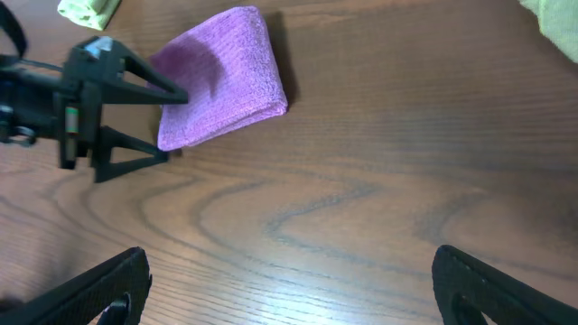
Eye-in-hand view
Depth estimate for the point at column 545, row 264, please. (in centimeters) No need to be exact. 19 cm
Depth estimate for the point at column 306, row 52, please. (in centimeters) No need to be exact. 32 cm
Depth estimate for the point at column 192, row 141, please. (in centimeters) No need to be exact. 32 cm
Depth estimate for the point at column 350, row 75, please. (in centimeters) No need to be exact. 29 cm
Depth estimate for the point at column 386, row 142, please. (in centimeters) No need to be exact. 26 cm
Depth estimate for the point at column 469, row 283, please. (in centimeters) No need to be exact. 8 cm
